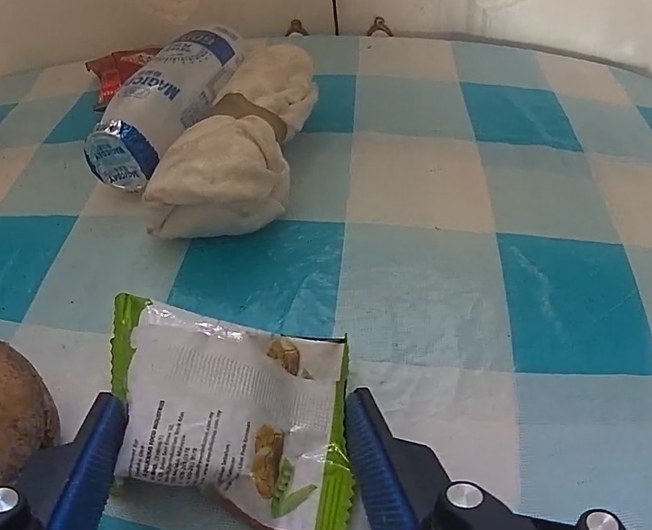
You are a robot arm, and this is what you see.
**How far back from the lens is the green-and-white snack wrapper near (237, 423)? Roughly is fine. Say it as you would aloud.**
eleven centimetres

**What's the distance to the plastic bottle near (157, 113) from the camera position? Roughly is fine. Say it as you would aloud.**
eighteen centimetres

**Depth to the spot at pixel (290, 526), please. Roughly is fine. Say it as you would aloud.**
eleven centimetres

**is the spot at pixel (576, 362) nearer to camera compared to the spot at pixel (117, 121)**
yes

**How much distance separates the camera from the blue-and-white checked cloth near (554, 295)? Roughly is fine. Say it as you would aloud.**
fifteen centimetres

